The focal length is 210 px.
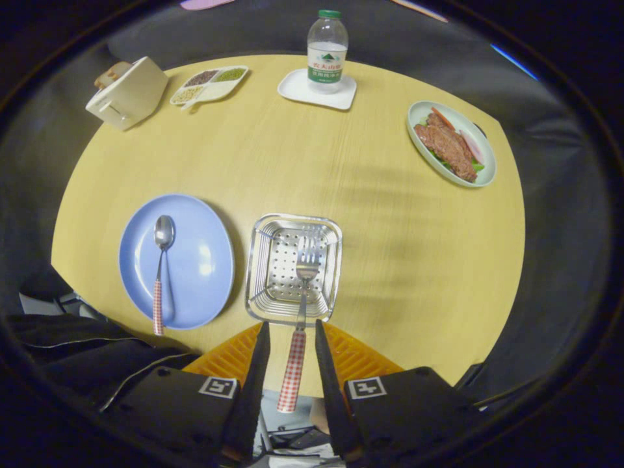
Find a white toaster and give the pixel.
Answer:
[128, 94]

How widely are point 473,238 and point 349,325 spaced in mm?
271

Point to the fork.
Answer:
(296, 338)

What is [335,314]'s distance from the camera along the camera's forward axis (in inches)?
10.67

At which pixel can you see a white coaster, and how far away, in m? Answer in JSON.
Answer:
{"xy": [303, 91], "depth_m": 0.307}

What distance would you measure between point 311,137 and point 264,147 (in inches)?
2.93

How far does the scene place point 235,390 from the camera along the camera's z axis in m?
0.056

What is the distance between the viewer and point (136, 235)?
0.254 m

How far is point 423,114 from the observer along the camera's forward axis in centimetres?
29.8

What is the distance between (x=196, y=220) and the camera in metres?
0.271

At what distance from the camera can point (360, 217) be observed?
29.1cm

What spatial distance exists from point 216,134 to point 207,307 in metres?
0.316

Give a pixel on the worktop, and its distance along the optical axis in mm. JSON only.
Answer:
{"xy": [374, 221], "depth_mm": 291}

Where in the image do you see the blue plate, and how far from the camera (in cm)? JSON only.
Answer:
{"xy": [199, 260], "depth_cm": 26.8}

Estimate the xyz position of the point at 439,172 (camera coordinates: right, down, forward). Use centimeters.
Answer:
(22.1, -12.4, 30.8)

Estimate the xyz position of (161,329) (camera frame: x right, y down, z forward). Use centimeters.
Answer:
(-21.0, 15.3, 21.3)

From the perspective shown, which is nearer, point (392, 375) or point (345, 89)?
point (392, 375)

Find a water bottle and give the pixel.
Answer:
(326,49)

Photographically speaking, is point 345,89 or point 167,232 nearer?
point 167,232

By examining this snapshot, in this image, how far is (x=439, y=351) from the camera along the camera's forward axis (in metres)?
0.264

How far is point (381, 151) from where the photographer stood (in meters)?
0.307

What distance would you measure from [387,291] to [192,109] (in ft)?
1.685

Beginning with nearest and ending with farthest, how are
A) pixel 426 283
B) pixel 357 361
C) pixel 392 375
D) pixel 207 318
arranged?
pixel 392 375
pixel 357 361
pixel 207 318
pixel 426 283
